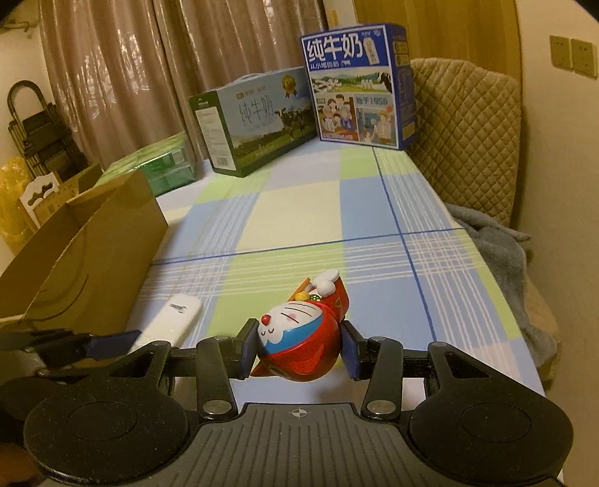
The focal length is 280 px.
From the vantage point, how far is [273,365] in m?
0.116

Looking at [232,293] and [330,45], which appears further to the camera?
[330,45]

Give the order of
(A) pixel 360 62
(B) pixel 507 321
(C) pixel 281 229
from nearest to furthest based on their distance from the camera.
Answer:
1. (B) pixel 507 321
2. (C) pixel 281 229
3. (A) pixel 360 62

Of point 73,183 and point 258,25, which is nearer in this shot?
point 73,183

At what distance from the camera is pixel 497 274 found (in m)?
0.555

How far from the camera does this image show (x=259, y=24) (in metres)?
1.045

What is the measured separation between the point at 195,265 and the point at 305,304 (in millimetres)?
290

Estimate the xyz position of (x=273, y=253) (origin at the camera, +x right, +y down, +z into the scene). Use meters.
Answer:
(-0.035, -0.008, 0.363)

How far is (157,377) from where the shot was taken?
6.5 cm

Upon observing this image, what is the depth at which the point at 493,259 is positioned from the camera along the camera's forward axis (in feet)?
1.836

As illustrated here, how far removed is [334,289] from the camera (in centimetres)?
13.9

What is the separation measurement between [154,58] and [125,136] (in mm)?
551

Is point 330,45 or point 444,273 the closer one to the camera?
point 444,273

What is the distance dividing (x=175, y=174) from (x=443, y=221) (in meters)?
0.576

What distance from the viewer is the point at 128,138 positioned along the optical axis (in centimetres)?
144.0

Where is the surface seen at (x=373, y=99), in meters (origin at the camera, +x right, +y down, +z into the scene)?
(0.153, -0.335, 0.503)

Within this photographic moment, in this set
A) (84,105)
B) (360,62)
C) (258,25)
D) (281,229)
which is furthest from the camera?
(84,105)

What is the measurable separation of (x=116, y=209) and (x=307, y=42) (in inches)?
20.93

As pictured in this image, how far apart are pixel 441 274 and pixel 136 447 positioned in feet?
0.988

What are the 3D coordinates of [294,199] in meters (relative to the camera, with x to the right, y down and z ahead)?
(-0.010, -0.101, 0.462)

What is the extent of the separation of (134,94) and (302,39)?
1367 mm

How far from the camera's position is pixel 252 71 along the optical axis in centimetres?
122.2

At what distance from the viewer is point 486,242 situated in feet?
1.933
